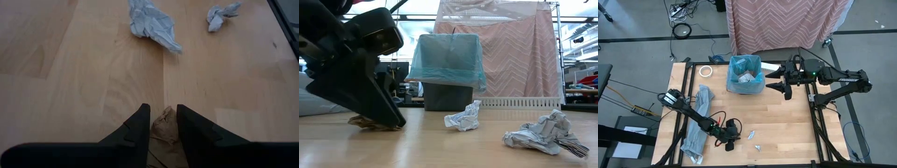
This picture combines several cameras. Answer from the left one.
in gripper frame, up/down to the brown paper scrap at <164, 128>, in cm? Answer: 0.9 cm down
What distance is the brown paper scrap at <164, 128> from the camera at, in cm? Answer: 10.6 cm
